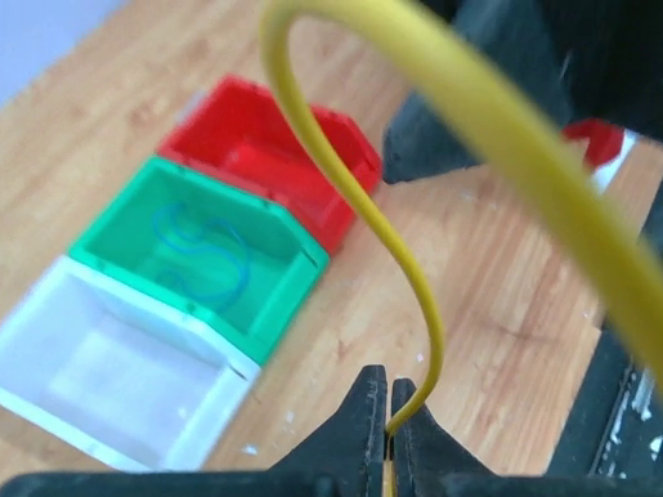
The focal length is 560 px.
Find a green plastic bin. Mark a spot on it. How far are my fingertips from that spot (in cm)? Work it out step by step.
Where the fingertips would meet: pixel (389, 384), depth ≈ 14.9 cm
Green plastic bin: pixel (198, 243), depth ≈ 55.1 cm
Forward = object depth - fingertip depth = 55.1 - 14.9 = 40.2 cm
Right of the fingertips ≈ -19.1 cm
Down from the fingertips ≈ -8.9 cm
Distance = √(forward² + right² + down²) = √(40.2² + (-19.1)² + (-8.9)²) = 45.4 cm
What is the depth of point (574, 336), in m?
0.518
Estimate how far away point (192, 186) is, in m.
0.497
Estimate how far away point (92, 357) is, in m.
0.495
